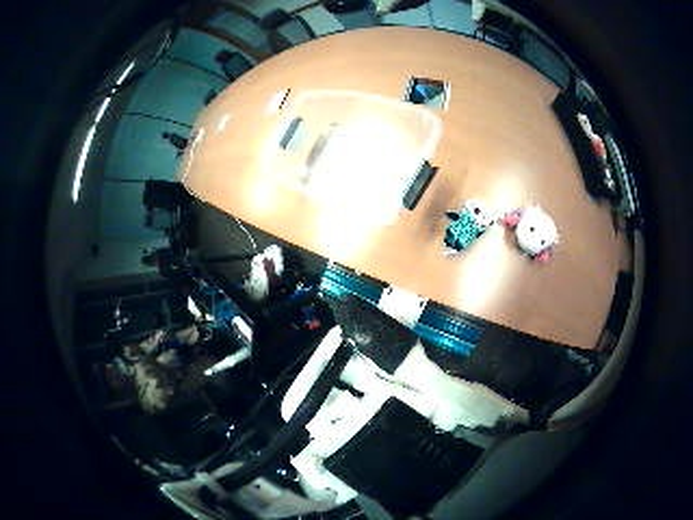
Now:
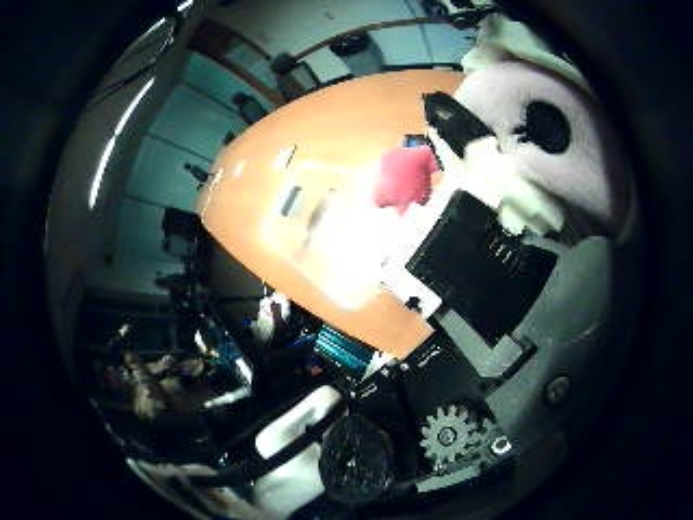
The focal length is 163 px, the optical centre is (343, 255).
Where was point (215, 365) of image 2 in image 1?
[211, 329]
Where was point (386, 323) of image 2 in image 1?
[397, 254]
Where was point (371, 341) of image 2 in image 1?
[382, 273]
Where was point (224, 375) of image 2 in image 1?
[222, 339]
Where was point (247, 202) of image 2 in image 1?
[235, 151]
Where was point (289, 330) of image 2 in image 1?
[283, 286]
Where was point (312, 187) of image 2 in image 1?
[312, 122]
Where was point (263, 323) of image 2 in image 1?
[256, 281]
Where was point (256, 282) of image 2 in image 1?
[244, 243]
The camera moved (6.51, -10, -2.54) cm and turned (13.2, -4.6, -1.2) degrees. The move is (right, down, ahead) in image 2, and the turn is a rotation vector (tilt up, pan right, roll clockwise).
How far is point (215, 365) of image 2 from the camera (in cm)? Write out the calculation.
In image 1: (211, 329)
Lens distortion: too large to triangulate
Estimated depth ≈ 75.3 cm
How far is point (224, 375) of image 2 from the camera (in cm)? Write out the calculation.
In image 1: (222, 339)
Lens distortion: too large to triangulate
Estimated depth ≈ 74.1 cm
